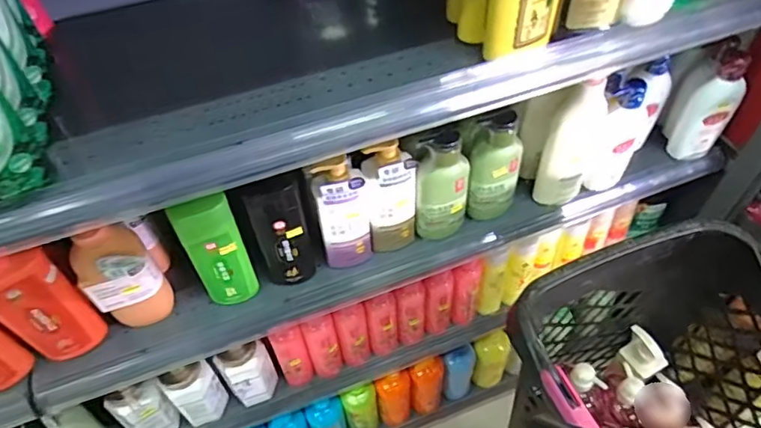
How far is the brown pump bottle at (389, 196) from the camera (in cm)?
79.0
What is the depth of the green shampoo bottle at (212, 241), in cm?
74.0
